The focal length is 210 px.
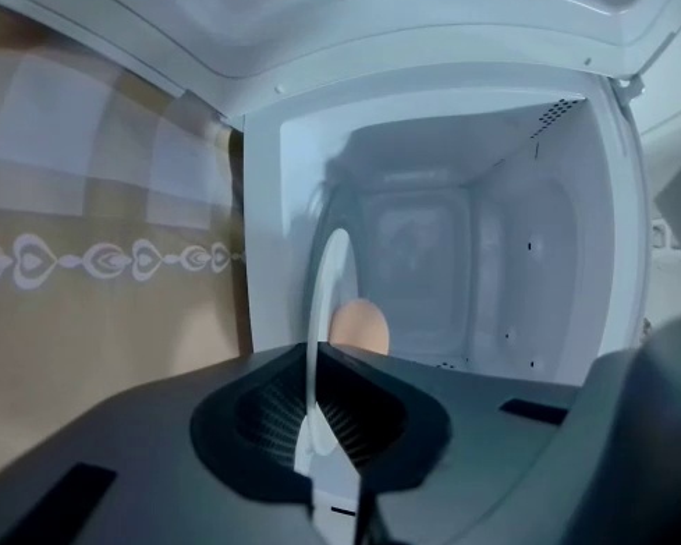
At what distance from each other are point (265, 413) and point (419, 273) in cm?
31.7

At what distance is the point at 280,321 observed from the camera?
0.373ft

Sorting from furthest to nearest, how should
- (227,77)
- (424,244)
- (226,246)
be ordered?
(424,244) > (226,246) > (227,77)

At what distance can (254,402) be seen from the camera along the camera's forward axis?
6.4 cm

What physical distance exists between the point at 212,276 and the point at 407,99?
0.15m

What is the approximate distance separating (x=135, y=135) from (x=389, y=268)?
346 millimetres

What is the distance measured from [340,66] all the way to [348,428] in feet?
0.54

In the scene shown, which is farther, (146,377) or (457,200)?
(457,200)

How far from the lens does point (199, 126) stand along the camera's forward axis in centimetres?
8.2

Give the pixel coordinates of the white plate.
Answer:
(325, 293)

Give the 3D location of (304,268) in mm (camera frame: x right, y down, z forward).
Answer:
(-23, -2, 133)

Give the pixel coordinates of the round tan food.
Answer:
[365,325]

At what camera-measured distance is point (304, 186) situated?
0.409 ft

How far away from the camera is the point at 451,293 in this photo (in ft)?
1.09

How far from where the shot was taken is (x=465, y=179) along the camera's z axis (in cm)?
24.8

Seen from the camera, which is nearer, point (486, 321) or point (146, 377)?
point (146, 377)

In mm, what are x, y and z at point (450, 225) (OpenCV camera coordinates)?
(173, -70, 311)

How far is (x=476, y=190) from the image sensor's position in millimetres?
254

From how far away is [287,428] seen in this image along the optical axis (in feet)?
0.29
